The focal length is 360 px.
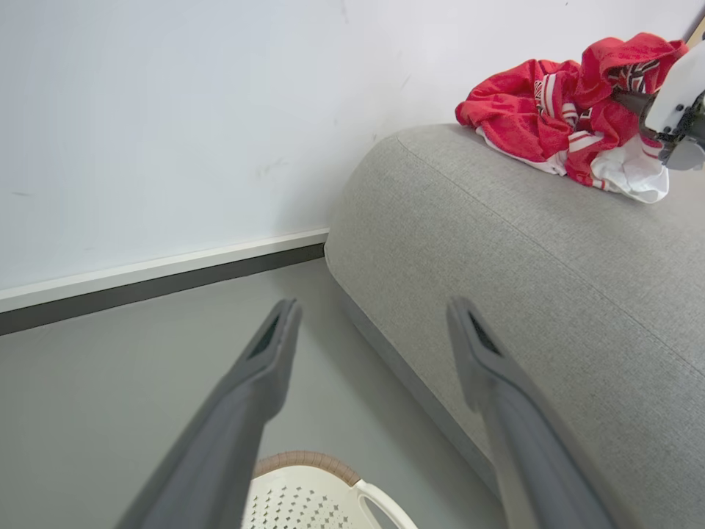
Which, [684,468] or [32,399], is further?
[32,399]

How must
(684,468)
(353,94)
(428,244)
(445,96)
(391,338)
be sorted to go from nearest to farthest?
(684,468) < (428,244) < (391,338) < (353,94) < (445,96)

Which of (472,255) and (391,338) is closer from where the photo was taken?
(472,255)

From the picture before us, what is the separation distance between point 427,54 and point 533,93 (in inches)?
8.74

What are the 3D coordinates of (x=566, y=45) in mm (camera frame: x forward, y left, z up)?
(784, -476, 489)

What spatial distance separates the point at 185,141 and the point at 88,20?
0.472 ft

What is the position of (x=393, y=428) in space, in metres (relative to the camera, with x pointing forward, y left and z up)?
(0.499, -0.059, -0.234)

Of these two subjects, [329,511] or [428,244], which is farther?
[428,244]

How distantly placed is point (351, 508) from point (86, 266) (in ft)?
1.431

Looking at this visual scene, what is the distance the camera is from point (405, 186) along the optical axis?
422 mm

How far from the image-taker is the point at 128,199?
449 millimetres

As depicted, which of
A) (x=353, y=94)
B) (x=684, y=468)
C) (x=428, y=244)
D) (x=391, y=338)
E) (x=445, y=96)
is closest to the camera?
(x=684, y=468)

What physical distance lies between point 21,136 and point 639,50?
1.949 ft

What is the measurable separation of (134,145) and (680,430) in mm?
591

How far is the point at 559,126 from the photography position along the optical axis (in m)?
0.396

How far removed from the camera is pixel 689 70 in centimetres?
28.0

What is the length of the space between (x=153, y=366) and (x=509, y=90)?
587mm

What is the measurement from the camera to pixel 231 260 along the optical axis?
0.595 meters

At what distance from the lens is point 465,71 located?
65.6cm

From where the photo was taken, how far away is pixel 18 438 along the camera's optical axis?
0.368 meters

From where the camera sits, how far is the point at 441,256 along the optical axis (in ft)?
1.272

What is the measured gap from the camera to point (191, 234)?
533 millimetres

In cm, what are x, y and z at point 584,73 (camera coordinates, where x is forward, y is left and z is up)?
(36.4, -24.0, 19.8)
